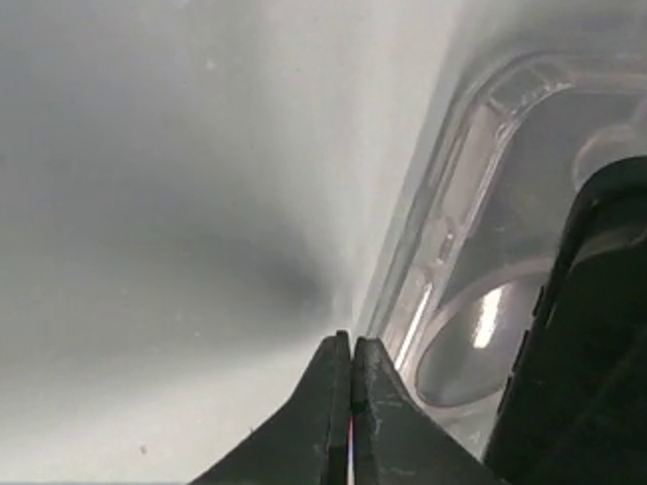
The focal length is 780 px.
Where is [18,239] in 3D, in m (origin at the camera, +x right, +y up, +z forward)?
(-0.043, 0.000, 0.112)

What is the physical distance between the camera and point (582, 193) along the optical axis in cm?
12.7

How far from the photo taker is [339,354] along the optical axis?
0.439ft

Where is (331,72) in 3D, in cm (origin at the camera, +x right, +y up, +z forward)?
(0.1, 2.6, 11.9)

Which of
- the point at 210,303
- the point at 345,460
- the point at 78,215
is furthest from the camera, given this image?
the point at 210,303

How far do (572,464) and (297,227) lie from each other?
0.081 meters

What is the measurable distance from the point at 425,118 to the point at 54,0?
0.209 ft

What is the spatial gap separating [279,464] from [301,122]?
5.7 cm

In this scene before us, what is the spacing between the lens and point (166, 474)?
0.534ft

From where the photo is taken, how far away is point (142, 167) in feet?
0.375

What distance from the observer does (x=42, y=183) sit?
0.108m

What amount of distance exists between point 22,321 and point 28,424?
0.024 meters

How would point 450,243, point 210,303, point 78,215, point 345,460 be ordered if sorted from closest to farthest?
point 345,460, point 78,215, point 210,303, point 450,243

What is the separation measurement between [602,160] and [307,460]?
0.108m

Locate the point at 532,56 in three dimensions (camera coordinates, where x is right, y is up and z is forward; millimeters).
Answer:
(37, 33, 136)

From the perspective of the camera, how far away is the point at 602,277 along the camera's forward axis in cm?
13.1

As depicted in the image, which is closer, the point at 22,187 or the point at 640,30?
the point at 22,187

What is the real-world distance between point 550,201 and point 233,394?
3.07 inches

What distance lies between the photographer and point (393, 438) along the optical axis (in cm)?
9.3

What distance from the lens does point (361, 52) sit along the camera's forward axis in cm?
11.9

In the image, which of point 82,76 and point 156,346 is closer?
point 82,76

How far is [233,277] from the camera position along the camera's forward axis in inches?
5.36
